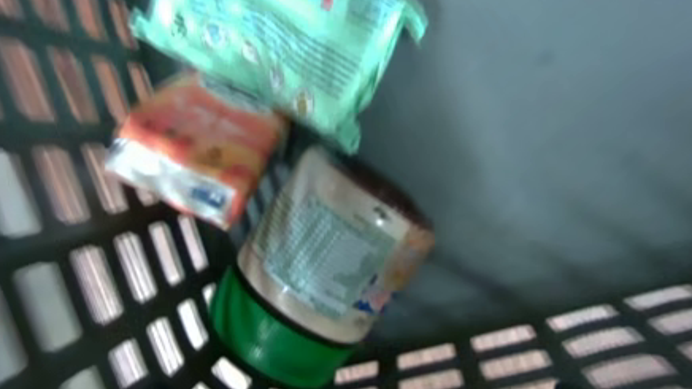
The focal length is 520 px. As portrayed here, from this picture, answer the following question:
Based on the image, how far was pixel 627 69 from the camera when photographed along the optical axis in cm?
23.1

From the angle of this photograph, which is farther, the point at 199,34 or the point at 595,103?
the point at 595,103

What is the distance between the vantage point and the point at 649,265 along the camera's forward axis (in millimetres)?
238

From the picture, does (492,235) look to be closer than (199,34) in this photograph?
No

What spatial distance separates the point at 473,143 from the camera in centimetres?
24.2

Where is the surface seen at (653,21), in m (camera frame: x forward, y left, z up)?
(0.228, -0.137, 0.077)

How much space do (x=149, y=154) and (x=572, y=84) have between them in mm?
182

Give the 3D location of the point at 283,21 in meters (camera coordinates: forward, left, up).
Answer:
(0.210, 0.025, 0.069)

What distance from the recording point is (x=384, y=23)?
0.208m

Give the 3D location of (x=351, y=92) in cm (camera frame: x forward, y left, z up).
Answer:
(21.1, -0.2, 4.1)

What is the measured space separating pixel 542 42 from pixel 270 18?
0.121m

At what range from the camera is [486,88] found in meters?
0.238

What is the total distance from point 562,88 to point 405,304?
126mm

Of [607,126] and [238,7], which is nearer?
[238,7]

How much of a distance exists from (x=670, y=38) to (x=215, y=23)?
19.8 cm

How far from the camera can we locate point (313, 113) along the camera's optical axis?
0.700 ft

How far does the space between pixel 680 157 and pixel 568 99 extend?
0.058 m

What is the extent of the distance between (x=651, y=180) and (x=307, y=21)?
17.1cm

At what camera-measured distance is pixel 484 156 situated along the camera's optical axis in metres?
0.242

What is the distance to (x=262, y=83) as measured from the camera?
0.703ft

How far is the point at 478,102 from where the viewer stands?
239mm
